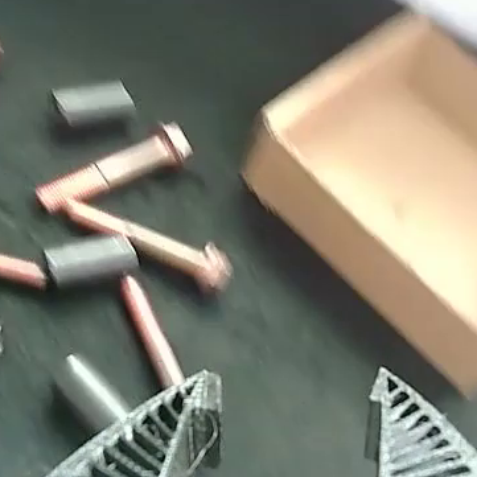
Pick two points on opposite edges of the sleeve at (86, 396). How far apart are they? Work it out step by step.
Actual span ≈ 1.6 cm
Endpoints: (72, 410), (105, 378)
Span in pixels = √((105 − 72)² + (410 − 378)²) = 46 px
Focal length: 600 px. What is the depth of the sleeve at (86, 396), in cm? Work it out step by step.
Distance = focal length × actual span ÷ span in pixels = 600 × 1.6 ÷ 46 = 20.9 cm
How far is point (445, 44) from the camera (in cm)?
34.9
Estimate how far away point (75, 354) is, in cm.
23.8
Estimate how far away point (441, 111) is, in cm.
36.5
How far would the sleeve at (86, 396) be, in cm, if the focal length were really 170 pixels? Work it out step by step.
Distance = focal length × actual span ÷ span in pixels = 170 × 1.6 ÷ 46 = 5.9 cm
